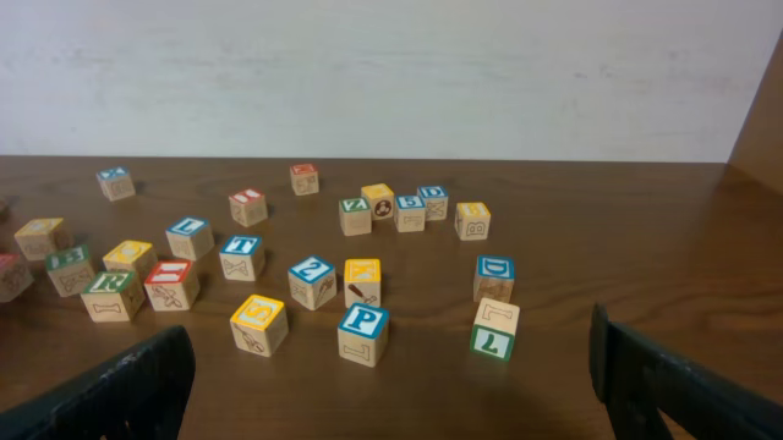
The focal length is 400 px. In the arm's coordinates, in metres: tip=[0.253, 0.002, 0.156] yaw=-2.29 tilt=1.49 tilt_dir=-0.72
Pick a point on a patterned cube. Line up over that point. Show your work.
Patterned cube: pixel (311, 275)
Going straight down, the gripper lands: below the image
Error right in the image ≈ -0.066 m
Error up in the image ≈ 0.201 m
Image right, in the arm's axes = (cos(yaw), sin(yaw)) = (cos(-2.29), sin(-2.29)) = (-0.659, -0.752)
Image up, in the arm's axes = (-sin(yaw), cos(yaw)) = (0.752, -0.659)
Move = error right · image right + error up · image up = -0.066 · (-0.659, -0.752) + 0.201 · (0.752, -0.659) = (0.195, -0.083) m
Goal = tip + move = (0.253, 0.002) + (0.195, -0.083) = (0.448, -0.081) m
Length of the move = √(0.195² + (-0.083)²) = 0.212 m
Lined up before moving (within 0.02 m)? 0.212 ≥ 0.02, so no
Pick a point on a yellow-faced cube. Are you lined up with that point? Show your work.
Yellow-faced cube: pixel (471, 219)
Going straight down, the gripper lands: below the image
Error right in the image ≈ 0.086 m
Error up in the image ≈ 0.307 m
Image right, in the arm's axes = (cos(yaw), sin(yaw)) = (cos(-2.29), sin(-2.29)) = (-0.659, -0.752)
Image up, in the arm's axes = (-sin(yaw), cos(yaw)) = (0.752, -0.659)
Move = error right · image right + error up · image up = 0.086 · (-0.659, -0.752) + 0.307 · (0.752, -0.659) = (0.174, -0.267) m
Goal = tip + move = (0.253, 0.002) + (0.174, -0.267) = (0.427, -0.265) m
Length of the move = √(0.174² + (-0.267)²) = 0.319 m
Lined up (within 0.02 m)? 0.319 ≥ 0.02, so no
